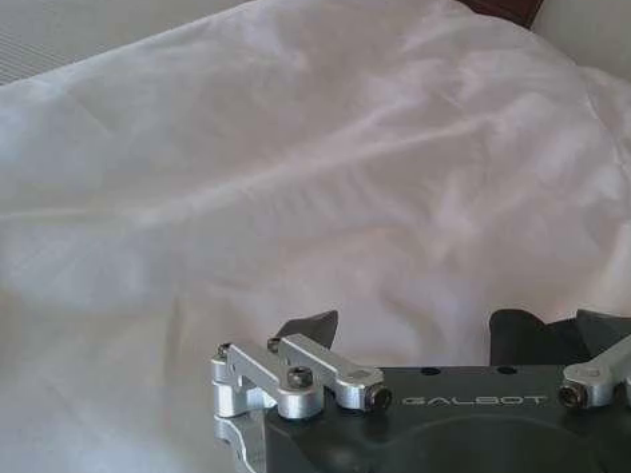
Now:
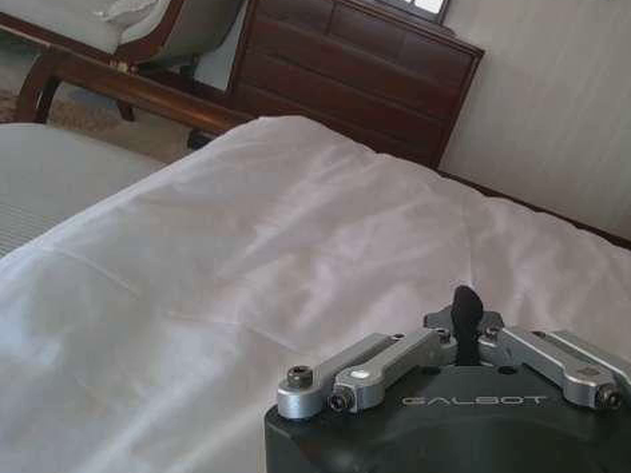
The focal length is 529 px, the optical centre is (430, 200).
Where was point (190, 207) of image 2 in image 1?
[353, 8]
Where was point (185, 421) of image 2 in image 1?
[405, 121]
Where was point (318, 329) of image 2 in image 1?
[478, 102]
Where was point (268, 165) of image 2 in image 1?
out of view
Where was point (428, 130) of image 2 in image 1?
hidden
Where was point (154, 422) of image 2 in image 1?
[384, 117]
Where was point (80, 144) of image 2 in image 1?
out of view
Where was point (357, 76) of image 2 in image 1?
out of view
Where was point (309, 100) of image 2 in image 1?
out of view
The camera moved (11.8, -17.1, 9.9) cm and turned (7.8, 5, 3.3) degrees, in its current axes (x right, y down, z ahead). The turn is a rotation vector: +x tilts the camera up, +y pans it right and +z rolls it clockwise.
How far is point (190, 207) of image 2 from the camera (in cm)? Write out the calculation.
Match in image 1: (353, 8)
Lens distortion: small
Without the rotation = (353, 8) rotated by (-7.8, -5, -3.3) degrees = (300, 89)
Parallax in y = 89 - 207 = -118 px
Pixels from centre = 89 - 200 = -111 px
Depth = (focal length * move down - pixels from centre * move ahead) / parallax = (529 * (-17.1) - (-111) * 9.9) / (-118) = (-9045.9 - (-1098.9)) / (-118) = -7947 / (-118) = 67.3 cm
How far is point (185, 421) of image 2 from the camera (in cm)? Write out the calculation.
Match in image 1: (405, 121)
Lens distortion: small
Without the rotation = (405, 121) rotated by (-7.8, -5, -3.3) degrees = (356, 196)
Parallax in y = 196 - 421 = -225 px
Pixels from centre = 196 - 200 = -4 px
Depth = (focal length * move down - pixels from centre * move ahead) / parallax = (529 * (-17.1) - (-4) * 9.9) / (-225) = (-9045.9 - (-39.6)) / (-225) = -9006.3 / (-225) = 40.0 cm
